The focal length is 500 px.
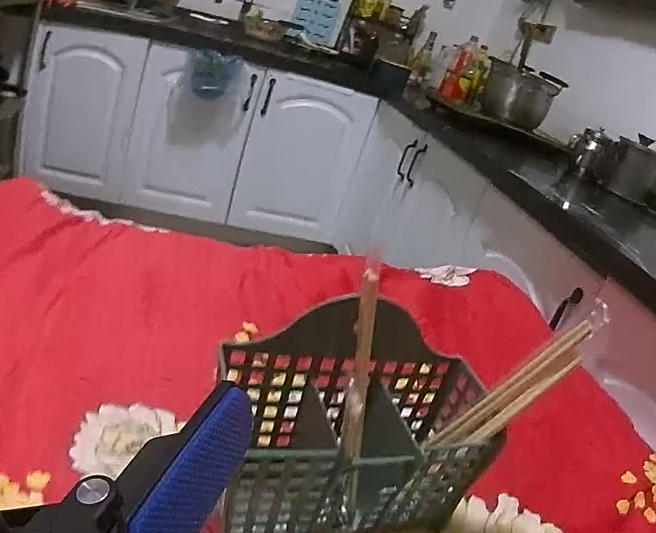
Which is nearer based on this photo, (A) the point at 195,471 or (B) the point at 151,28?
(A) the point at 195,471

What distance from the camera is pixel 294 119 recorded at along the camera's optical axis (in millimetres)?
1637

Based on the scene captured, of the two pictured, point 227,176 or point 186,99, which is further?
point 227,176

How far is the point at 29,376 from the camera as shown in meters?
0.347

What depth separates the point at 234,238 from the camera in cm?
183.7

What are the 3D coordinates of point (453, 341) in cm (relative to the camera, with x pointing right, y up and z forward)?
(14.5, -8.8, 56.8)

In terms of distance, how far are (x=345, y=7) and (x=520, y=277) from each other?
162.8 cm

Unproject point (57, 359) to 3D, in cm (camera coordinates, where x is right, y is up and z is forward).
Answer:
(-23.3, -7.7, 37.3)

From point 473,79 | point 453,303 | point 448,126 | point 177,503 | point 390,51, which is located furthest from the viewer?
point 390,51

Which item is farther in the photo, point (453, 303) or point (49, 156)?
point (49, 156)

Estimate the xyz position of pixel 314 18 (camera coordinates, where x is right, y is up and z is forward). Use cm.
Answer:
(-10.3, 104.0, 194.5)

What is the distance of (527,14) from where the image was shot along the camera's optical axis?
1.794 m

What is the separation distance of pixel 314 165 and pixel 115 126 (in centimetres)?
71.9

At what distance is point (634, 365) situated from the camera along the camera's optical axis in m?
0.549

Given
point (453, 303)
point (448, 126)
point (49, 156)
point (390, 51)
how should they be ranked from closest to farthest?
point (453, 303) → point (448, 126) → point (49, 156) → point (390, 51)

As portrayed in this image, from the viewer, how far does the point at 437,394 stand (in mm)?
356

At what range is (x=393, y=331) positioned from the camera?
0.318 m

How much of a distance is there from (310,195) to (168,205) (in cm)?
52.4

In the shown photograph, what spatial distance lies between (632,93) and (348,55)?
115.6 cm

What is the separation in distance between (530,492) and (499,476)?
31mm

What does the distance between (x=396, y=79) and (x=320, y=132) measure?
428 mm

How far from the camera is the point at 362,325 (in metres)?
0.262

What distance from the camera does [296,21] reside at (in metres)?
1.938
